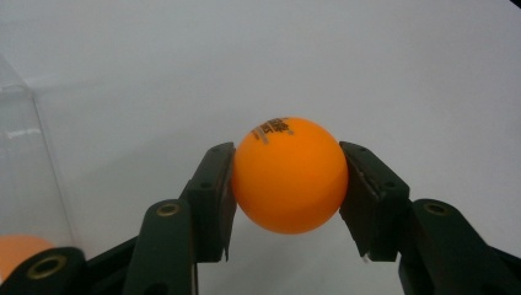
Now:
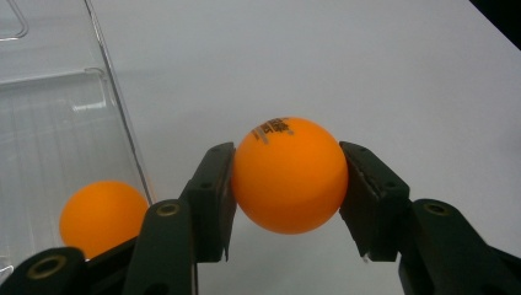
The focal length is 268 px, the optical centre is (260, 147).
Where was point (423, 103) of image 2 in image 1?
[424, 87]
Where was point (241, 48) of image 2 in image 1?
[201, 45]
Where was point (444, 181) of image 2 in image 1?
[457, 178]
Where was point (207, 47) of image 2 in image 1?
[159, 47]
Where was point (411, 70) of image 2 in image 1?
[406, 50]
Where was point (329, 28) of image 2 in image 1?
[307, 11]
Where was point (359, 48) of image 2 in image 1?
[343, 30]
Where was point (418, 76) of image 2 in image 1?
[416, 56]
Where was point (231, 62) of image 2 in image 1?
[189, 62]
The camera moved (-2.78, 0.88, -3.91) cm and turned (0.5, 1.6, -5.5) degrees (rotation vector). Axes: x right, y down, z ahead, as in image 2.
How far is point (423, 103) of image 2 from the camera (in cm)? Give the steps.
Match in image 1: (424, 87)
Lens distortion: small
Corrected for the turn = (424, 87) rotated by (-0.5, -1.6, 5.5) degrees = (418, 106)
Parallax in x = 418 - 423 = -5 px, too small to triangulate
Depth ~ 29.6 cm
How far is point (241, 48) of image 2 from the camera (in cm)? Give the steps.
Match in image 1: (201, 45)
Lens distortion: small
Corrected for the turn = (201, 45) rotated by (-0.5, -1.6, 5.5) degrees = (203, 42)
Parallax in x = 203 - 241 = -38 px
Pixels from centre = 203 - 260 = -57 px
Depth = (focal length * move right - pixels from centre * move ahead) / parallax = (268 * (-2.78) - (-57) * (-3.91)) / (-38) = (-745.04 - 222.87) / (-38) = -967.91 / (-38) = 25.5 cm
